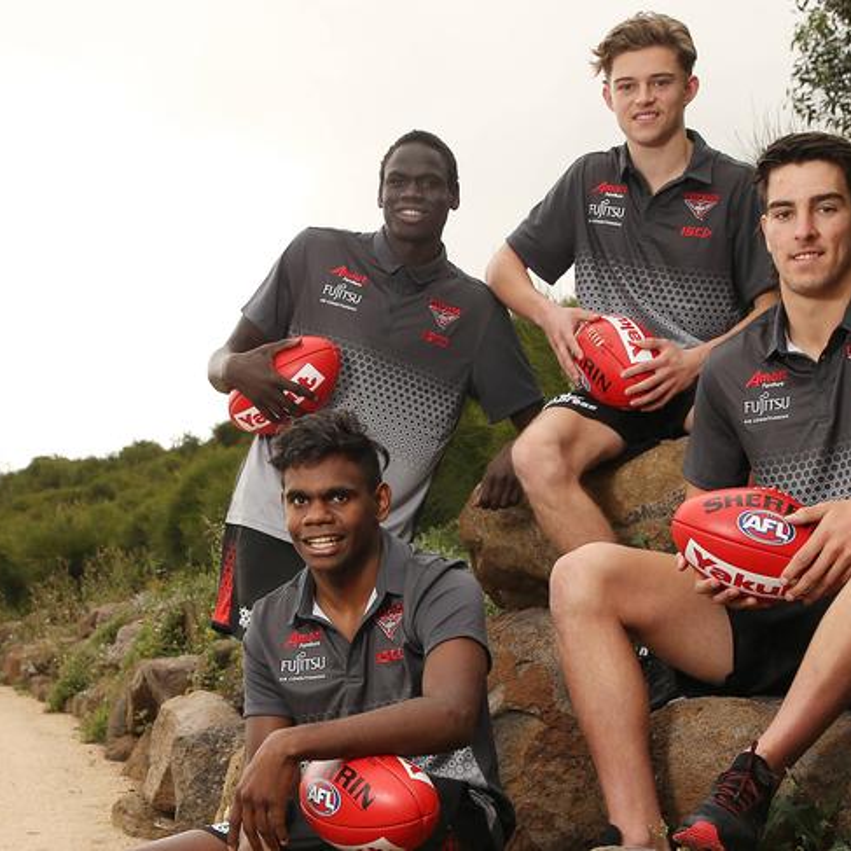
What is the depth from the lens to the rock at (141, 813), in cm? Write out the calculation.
Opposite edges: (118, 797), (165, 836)
True size across the view ~ 32.0 cm
Size in pixels = sqrt((165 - 118)**2 + (836 - 797)**2) = 61 px
Focal length ~ 1620 px
Distance = focal length * true size / size in pixels = 1620 * 32.0 / 61 = 849.8 cm
